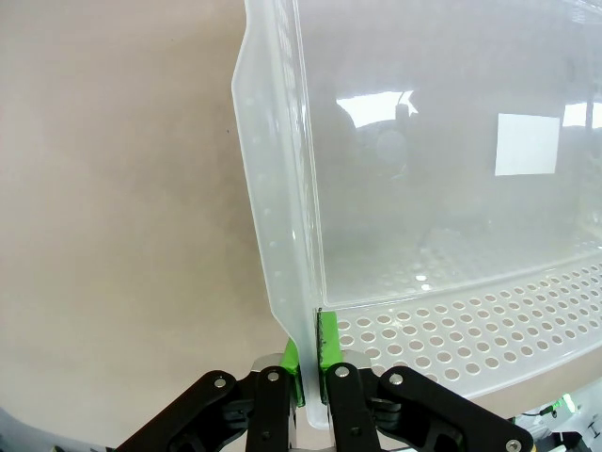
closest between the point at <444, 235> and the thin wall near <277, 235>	The thin wall near <277, 235>
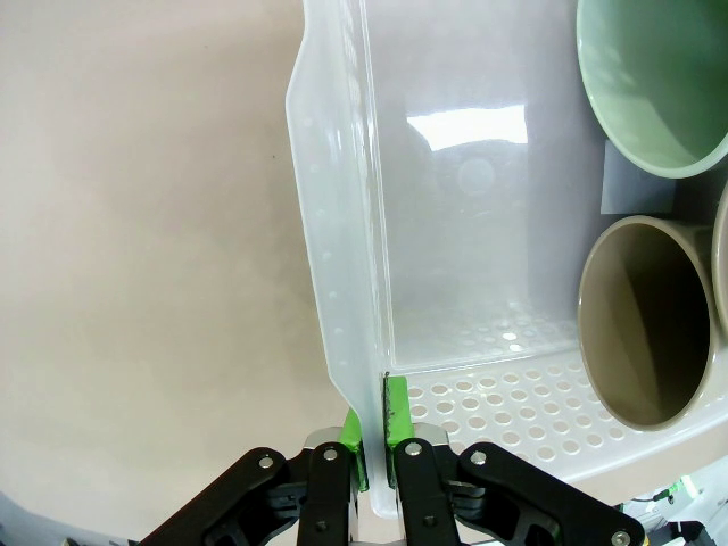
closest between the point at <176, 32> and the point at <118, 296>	The point at <176, 32>
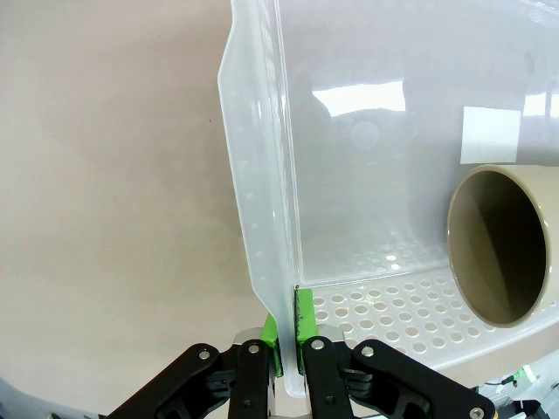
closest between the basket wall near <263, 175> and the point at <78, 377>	The basket wall near <263, 175>
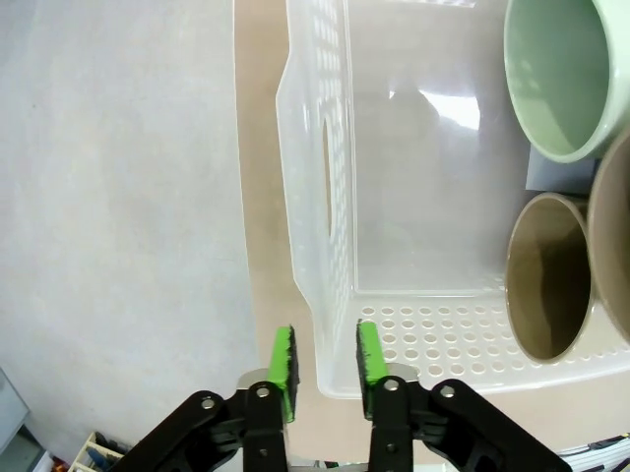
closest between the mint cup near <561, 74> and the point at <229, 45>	The mint cup near <561, 74>
